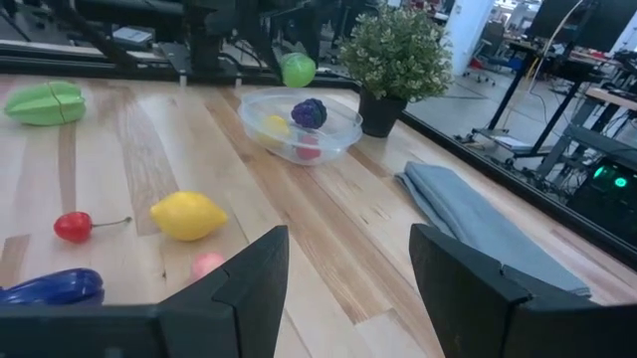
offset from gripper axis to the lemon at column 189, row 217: left 11.9 centimetres, down 6.6 centimetres
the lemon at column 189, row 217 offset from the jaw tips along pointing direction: 14.4 centimetres
